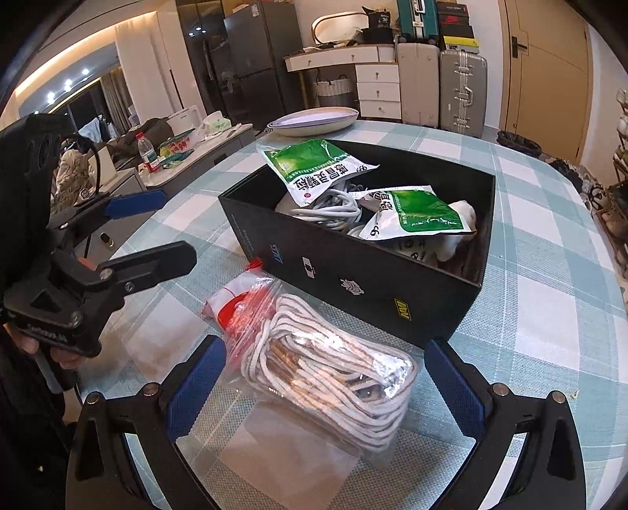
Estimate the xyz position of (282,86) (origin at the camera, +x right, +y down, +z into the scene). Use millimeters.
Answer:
(-404, -1719, 1718)

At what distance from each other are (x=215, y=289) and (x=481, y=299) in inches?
8.88

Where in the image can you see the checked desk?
(542, 298)

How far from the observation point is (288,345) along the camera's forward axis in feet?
0.400

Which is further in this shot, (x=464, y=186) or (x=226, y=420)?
(x=464, y=186)

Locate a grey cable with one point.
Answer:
[334, 208]

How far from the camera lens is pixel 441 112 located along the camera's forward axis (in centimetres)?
134.4

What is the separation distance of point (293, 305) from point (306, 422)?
72 mm

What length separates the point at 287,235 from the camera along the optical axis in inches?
5.61

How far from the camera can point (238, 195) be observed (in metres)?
0.173

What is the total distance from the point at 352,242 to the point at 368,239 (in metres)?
0.023

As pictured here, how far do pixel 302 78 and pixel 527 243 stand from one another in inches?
95.27

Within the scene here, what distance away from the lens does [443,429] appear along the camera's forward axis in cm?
10.7

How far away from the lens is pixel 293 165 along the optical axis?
6.48 inches

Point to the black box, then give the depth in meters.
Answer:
(353, 275), 0.131 meters

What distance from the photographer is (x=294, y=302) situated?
138mm

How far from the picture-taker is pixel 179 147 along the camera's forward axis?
37.02 inches

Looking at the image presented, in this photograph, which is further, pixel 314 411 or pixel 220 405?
pixel 220 405

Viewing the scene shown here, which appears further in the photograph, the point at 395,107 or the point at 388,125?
the point at 395,107

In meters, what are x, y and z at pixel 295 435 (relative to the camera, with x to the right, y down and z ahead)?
(-0.018, 0.097, 0.119)
